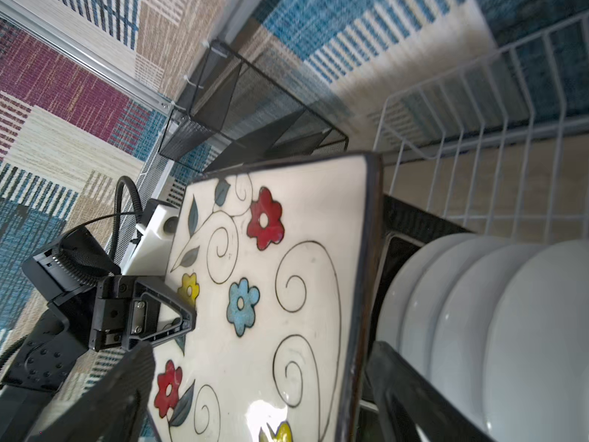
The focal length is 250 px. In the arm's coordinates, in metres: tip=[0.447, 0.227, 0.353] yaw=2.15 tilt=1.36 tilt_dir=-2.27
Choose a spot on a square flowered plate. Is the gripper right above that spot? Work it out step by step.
Square flowered plate: pixel (274, 254)
Spot straight below the gripper: (340, 379)
Offset right in the image ≈ -0.021 m
Offset up in the image ≈ 0.067 m
Image right, in the arm's axes = (cos(yaw), sin(yaw)) = (cos(2.15), sin(2.15)) = (-0.547, 0.837)
Image up, in the arm's axes = (-sin(yaw), cos(yaw)) = (-0.837, -0.547)
Move = offset right × image right + offset up × image up = -0.021 × (-0.547, 0.837) + 0.067 × (-0.837, -0.547) = (-0.045, -0.054) m
Goal = tip + move = (0.447, 0.227) + (-0.045, -0.054) = (0.402, 0.173) m
Distance to move = √((-0.045)² + (-0.054)²) = 0.070 m
Lined up (within 0.02 m)? 0.070 ≥ 0.02, so no
